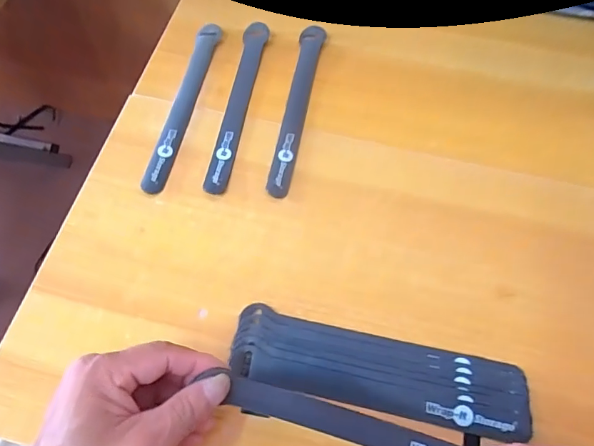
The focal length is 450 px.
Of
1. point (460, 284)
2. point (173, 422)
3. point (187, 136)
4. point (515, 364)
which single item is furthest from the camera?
point (187, 136)

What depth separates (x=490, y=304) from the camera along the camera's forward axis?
35.0 centimetres

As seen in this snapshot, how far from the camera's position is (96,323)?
325 mm

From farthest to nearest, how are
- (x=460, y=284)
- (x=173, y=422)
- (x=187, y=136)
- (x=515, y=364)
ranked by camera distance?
(x=187, y=136)
(x=460, y=284)
(x=515, y=364)
(x=173, y=422)

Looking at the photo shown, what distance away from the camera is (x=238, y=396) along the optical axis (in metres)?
0.28

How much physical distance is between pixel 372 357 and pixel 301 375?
0.05 m

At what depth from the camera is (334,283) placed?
358mm

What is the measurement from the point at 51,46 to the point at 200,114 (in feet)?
2.40

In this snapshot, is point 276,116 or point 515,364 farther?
point 276,116

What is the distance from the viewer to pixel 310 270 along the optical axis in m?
0.36

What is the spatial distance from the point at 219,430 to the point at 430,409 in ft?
0.46

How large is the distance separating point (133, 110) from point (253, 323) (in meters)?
0.23

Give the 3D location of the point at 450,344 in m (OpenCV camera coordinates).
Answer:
(0.110, 0.088, 0.333)

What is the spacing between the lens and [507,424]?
0.30 m

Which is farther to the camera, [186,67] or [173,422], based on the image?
[186,67]

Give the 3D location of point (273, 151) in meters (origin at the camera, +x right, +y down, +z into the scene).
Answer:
(-0.022, -0.064, 0.400)

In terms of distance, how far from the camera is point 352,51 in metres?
0.47

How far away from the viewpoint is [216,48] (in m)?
0.45

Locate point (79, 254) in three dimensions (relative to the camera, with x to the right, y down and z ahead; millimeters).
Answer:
(-171, 24, 347)

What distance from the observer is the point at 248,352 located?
0.32 m

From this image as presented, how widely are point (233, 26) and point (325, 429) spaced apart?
38.7 cm

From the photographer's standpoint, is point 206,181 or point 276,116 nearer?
point 206,181

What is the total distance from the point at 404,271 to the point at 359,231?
48 mm
